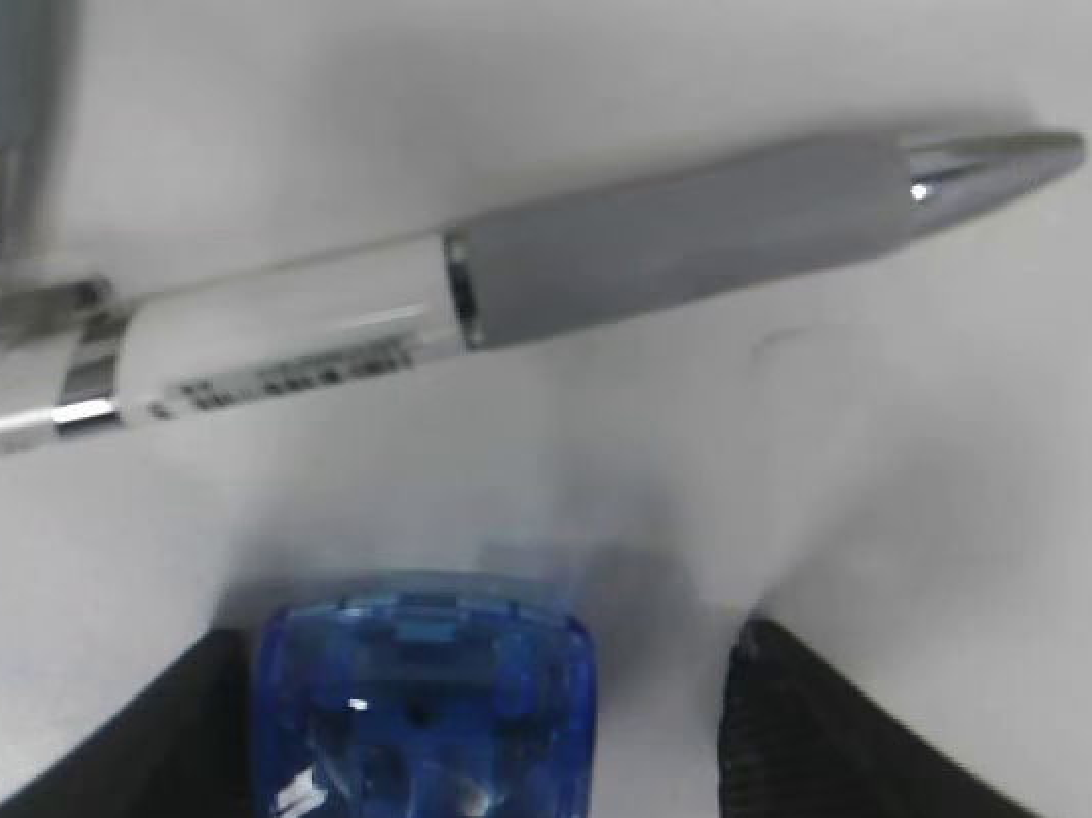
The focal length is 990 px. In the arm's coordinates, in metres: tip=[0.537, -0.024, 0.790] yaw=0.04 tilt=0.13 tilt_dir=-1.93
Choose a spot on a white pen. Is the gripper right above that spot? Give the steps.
White pen: at (57, 365)
Where the gripper would land: (482, 656)
Gap right in the image ≈ -0.039 m
Gap up in the image ≈ 0.043 m
Image right, in the arm's axes = (cos(yaw), sin(yaw)) = (cos(0.04), sin(0.04)) = (0.999, 0.040)
Image up, in the arm's axes = (-sin(yaw), cos(yaw)) = (-0.040, 0.999)
Move = gap right × image right + gap up × image up = -0.039 × (0.999, 0.040) + 0.043 × (-0.040, 0.999) = (-0.041, 0.041) m
Goal = tip + move = (0.537, -0.024) + (-0.041, 0.041) = (0.496, 0.017) m
Length of the move = √((-0.041)² + 0.041²) = 0.058 m
Lined up (within 0.02 m)? 0.058 ≥ 0.02, so no
